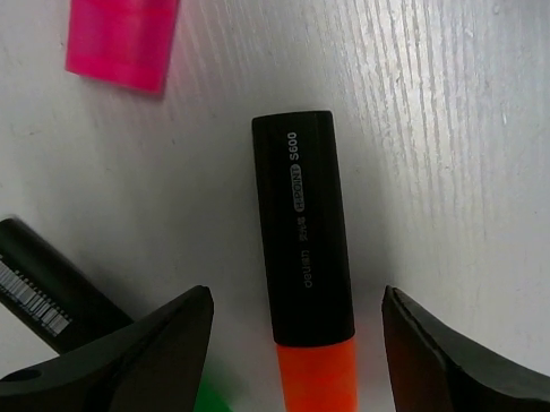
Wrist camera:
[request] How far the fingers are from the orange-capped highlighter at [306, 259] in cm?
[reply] 1.9
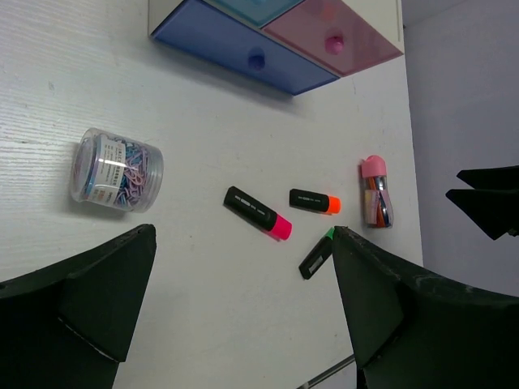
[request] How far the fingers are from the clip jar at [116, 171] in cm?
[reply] 13.0
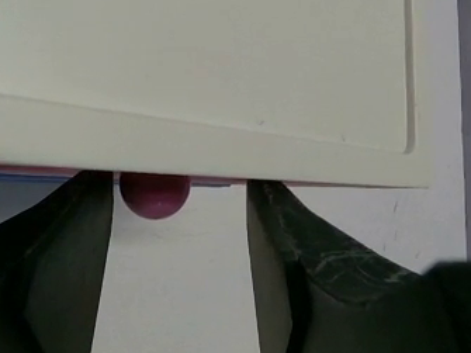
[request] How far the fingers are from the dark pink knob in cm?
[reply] 0.8
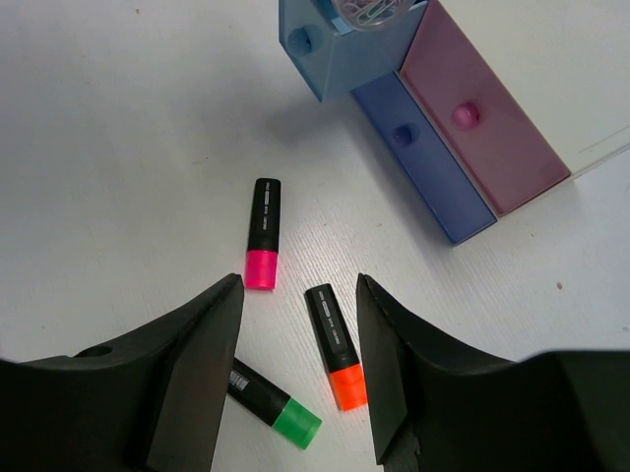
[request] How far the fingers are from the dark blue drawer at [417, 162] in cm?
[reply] 25.5
